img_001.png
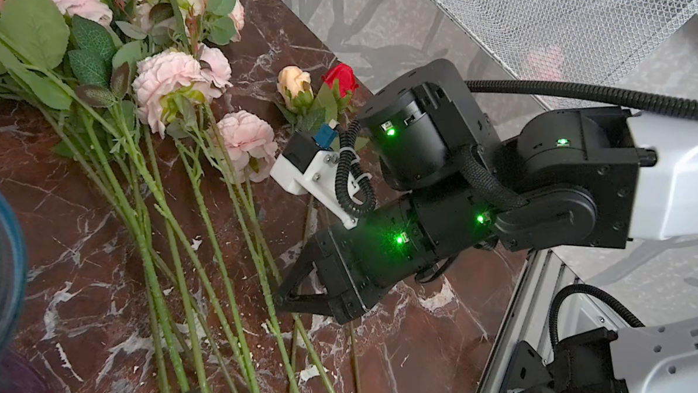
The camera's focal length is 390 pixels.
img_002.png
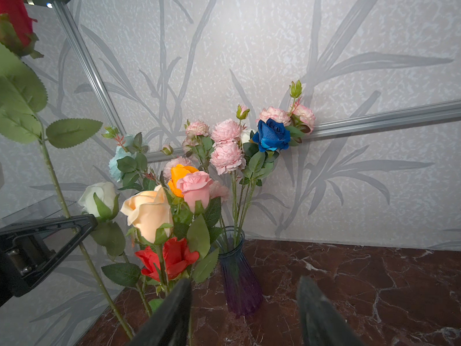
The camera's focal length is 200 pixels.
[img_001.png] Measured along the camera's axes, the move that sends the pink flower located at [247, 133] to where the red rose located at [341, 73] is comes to 3.5 in to the right, 4.1 in up and 6.6 in forward.
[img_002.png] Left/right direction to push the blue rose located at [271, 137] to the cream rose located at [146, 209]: left.
